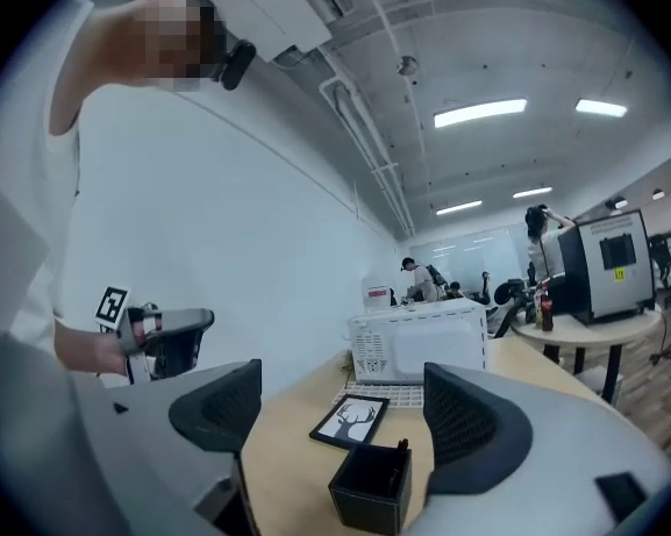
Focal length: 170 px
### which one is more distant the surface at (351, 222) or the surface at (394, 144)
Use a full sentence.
In terms of distance to the camera, between the surface at (351, 222) and the surface at (394, 144) the larger belongs to the surface at (394, 144).

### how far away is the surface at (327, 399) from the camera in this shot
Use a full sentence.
Relative to the camera, the surface at (327, 399) sits at a depth of 1.7 ft.

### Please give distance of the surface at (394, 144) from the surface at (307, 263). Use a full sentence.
distance from the surface at (394, 144) to the surface at (307, 263) is roughly 10.9 ft

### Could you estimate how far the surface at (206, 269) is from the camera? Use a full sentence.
The z-distance from the camera to the surface at (206, 269) is 2.0 ft.

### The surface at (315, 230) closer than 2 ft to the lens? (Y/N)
N

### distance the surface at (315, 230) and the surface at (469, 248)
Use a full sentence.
The estimated distance from the surface at (469, 248) to the surface at (315, 230) is 16.9 ft.

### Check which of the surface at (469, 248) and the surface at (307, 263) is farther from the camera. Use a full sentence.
Looking at the surface at (469, 248) and the surface at (307, 263), the one further back is the surface at (469, 248).

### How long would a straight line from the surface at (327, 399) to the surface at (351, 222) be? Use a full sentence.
As the crow flies, the surface at (327, 399) to the surface at (351, 222) is 6.3 ft.

